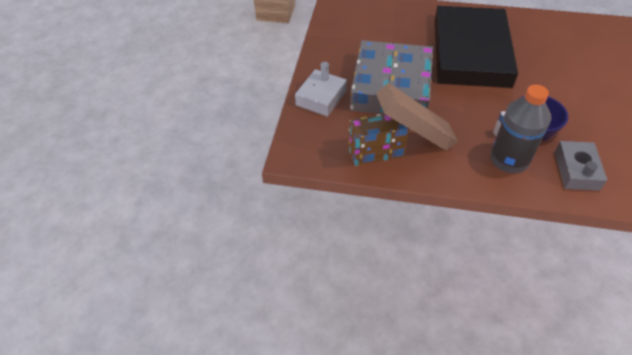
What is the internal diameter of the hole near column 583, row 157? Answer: 0.028 m
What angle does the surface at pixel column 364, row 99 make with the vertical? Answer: 1 deg
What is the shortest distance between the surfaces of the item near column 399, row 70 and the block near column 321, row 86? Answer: 0.015 m
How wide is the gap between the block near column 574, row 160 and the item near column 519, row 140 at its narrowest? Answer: 0.044 m
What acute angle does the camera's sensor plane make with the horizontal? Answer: 39 deg
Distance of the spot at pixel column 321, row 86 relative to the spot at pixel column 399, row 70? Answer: 0.147 m
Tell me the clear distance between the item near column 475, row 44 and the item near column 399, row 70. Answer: 0.014 m
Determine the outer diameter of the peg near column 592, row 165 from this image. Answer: 0.017 m
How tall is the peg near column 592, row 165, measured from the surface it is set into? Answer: 0.017 m
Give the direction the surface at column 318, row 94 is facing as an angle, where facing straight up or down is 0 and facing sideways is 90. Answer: 0 deg
